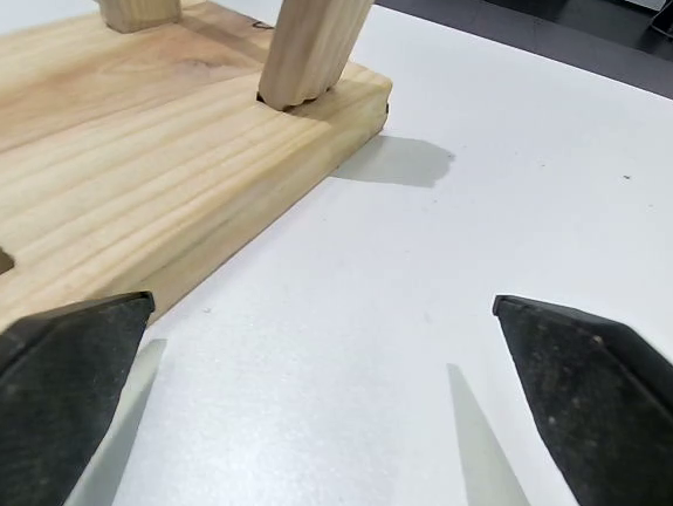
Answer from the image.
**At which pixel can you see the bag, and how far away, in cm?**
I can't see the bag here.

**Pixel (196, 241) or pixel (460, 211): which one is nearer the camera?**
Pixel (196, 241) is closer.

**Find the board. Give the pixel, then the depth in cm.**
(130, 156), 11cm

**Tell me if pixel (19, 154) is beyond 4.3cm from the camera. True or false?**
true

